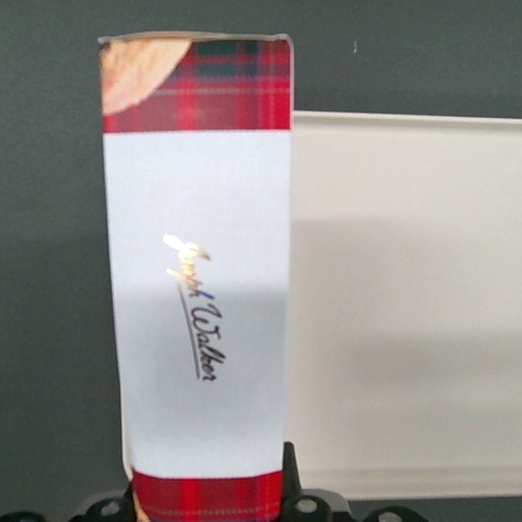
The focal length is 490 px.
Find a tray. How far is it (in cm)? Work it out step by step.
Position in the image: (473, 313)
Endpoints: (467, 495), (474, 119)
Apparent size = sqrt((474 - 467)**2 + (495 - 119)**2) = 376 px
Physical size ~ 28.3 cm
Depth = focal length * physical size / apparent size = 490 * 28.3 / 376 = 36.9 cm
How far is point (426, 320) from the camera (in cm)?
36.0
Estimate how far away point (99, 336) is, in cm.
34.4
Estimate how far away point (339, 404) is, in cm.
36.4
